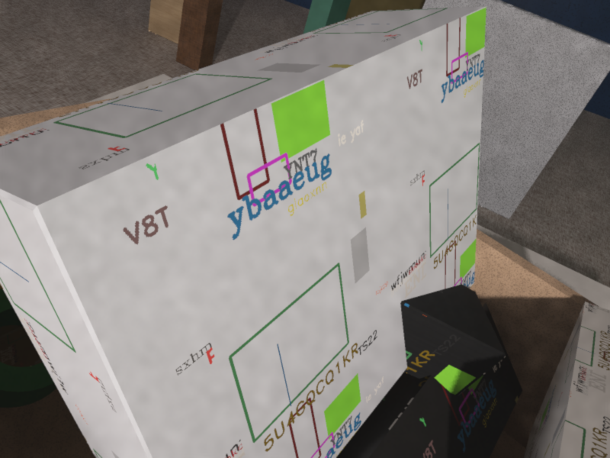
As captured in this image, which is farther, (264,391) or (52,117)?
(52,117)

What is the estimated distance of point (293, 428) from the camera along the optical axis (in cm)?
17.2

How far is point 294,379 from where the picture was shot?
0.541 feet

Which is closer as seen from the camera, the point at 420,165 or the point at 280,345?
the point at 280,345

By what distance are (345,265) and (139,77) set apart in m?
2.011

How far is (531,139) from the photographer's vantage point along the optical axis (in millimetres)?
1741

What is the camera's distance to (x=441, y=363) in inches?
9.32

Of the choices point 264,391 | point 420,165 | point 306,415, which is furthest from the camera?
point 420,165

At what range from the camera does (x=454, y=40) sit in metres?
0.197

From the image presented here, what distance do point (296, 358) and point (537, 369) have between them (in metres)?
0.219

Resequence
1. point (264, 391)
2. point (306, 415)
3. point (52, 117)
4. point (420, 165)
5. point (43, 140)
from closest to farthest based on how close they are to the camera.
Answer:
point (43, 140) < point (264, 391) < point (306, 415) < point (420, 165) < point (52, 117)

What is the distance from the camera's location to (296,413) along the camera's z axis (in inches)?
6.71

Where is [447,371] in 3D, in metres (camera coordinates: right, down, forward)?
(0.069, 0.069, 0.240)

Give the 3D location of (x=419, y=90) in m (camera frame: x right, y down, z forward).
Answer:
(0.043, -0.052, 0.185)

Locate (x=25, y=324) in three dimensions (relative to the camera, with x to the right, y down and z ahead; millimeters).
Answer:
(-83, 28, 146)

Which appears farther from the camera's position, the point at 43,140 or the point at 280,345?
the point at 280,345

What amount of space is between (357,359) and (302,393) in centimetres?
3.4

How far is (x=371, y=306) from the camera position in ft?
0.640

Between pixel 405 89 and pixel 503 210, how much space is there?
1877 mm

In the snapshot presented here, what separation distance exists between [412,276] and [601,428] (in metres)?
0.087

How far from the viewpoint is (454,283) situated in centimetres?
26.0

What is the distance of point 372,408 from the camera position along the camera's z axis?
0.218 metres

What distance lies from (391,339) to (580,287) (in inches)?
15.78
